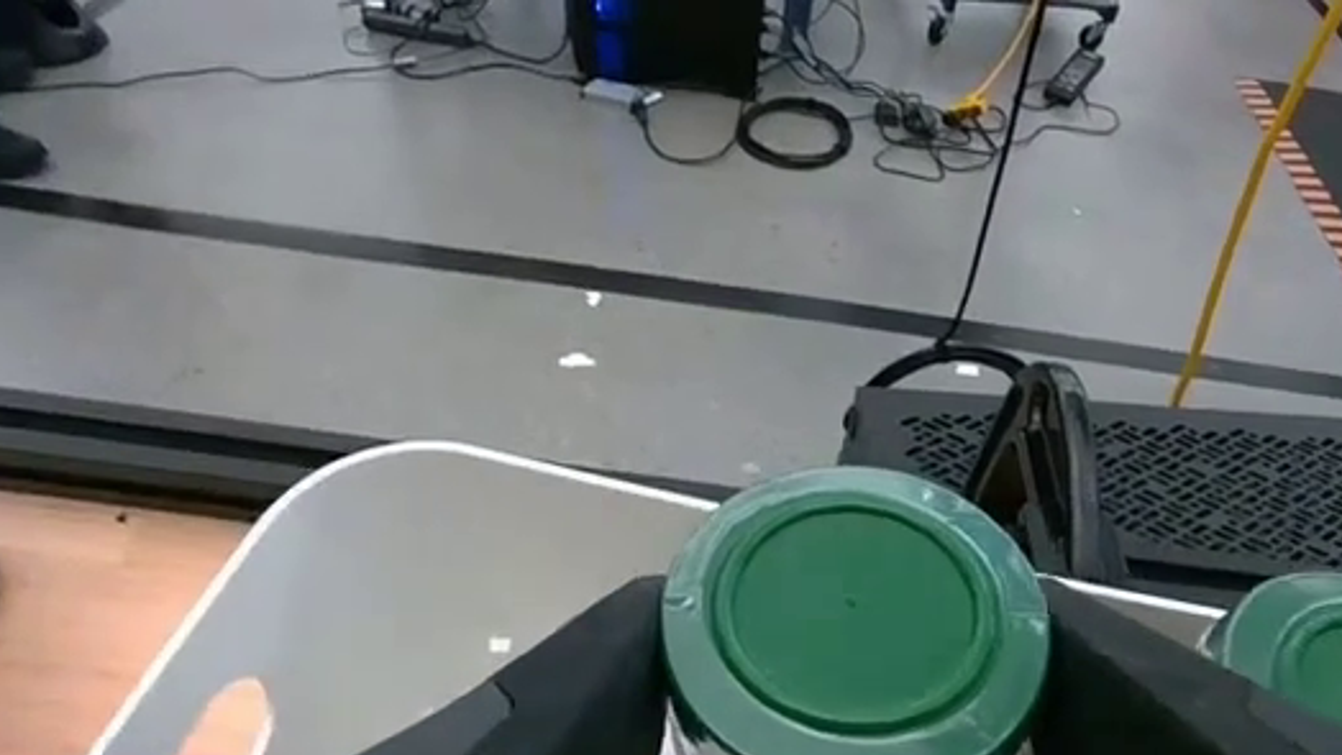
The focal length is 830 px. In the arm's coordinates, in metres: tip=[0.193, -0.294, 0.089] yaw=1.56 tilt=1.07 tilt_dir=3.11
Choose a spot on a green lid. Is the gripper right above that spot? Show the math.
Green lid: at (856, 615)
Spot straight below the gripper: (845, 604)
Gap right in the image ≈ -0.001 m
Gap up in the image ≈ -0.010 m
Image right, in the arm's axes = (cos(yaw), sin(yaw)) = (cos(1.56), sin(1.56)) = (0.011, 1.000)
Image up, in the arm's axes = (-sin(yaw), cos(yaw)) = (-1.000, 0.011)
Move = gap right * image right + gap up * image up = -0.001 * (0.011, 1.000) + (-0.010) * (-1.000, 0.011) = (0.010, -0.001) m
New position = tip + move = (0.193, -0.294) + (0.010, -0.001) = (0.203, -0.295) m
Distance to move = sqrt(0.010^2 + (-0.001)^2) = 0.010 m
Lined up (within 0.02 m)? 0.010 < 0.02, so yes
